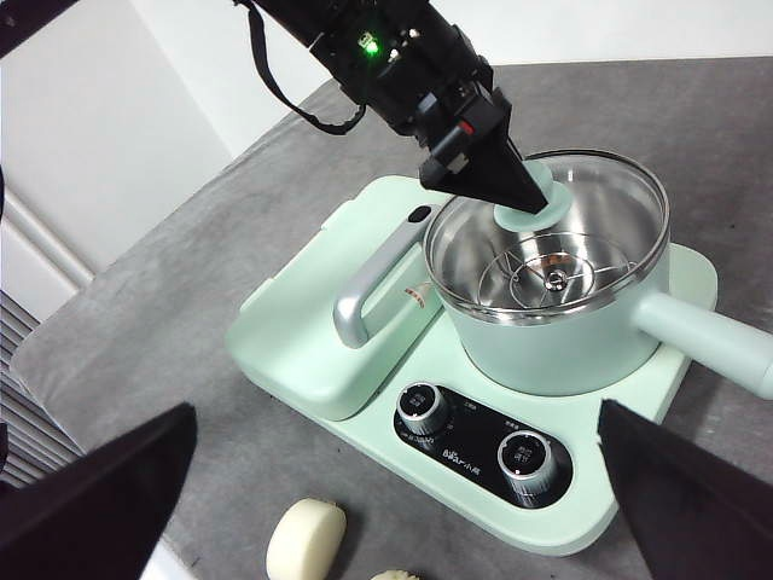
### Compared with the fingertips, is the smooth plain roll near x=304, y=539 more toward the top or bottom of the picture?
The smooth plain roll near x=304, y=539 is nearer the bottom of the picture than the fingertips.

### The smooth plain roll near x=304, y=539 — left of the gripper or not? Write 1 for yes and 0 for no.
1

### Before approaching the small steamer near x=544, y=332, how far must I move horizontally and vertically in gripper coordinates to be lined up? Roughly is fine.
It's 9 centimeters to the right and 7 centimeters down in the gripper's frame.

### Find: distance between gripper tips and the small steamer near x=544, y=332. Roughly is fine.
Distance is 22 centimeters.

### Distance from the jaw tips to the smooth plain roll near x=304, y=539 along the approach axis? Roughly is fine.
Approx. 19 centimeters.

